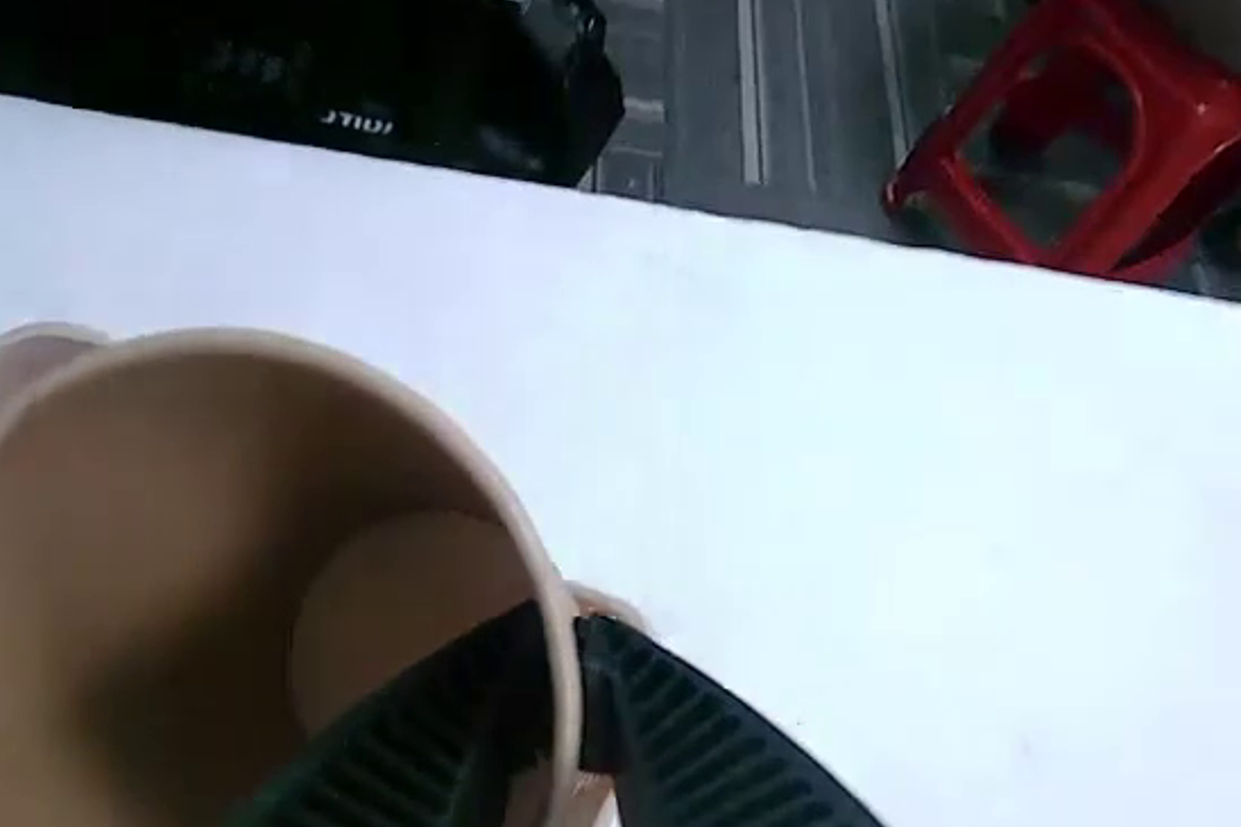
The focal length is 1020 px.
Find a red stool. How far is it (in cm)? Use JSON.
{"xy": [1192, 132], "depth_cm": 102.6}
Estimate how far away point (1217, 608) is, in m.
0.414
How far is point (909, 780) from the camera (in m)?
0.363
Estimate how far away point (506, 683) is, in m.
0.119
